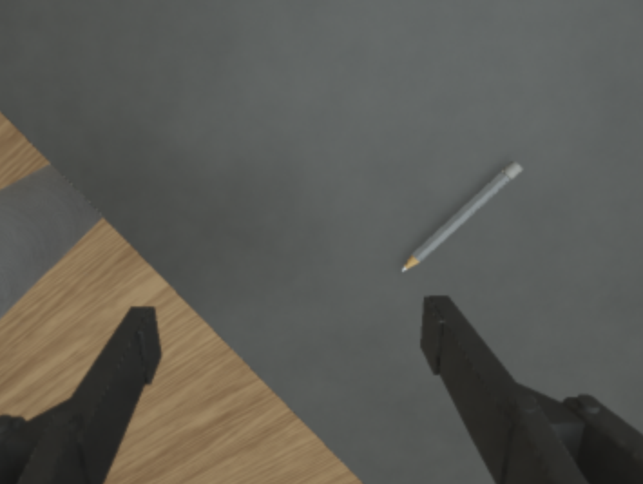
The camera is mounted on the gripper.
What's the spatial distance between the pencil at (464, 212) and pixel (69, 269)? Roughly is fine. Tell me briefly.
About 1114 mm, straight-line.
Range to the pencil at (464, 212)? Roughly is fine. Tell me briefly.
That's 319 mm.
How much more distant than pixel (183, 281) is pixel (111, 245)? Roughly is fine. Tell me briefly.
Pixel (111, 245) is 764 mm farther back.
Say the depth of pixel (267, 445). Roughly is fine. Tell me briefly.
Somewhere near 1434 mm.
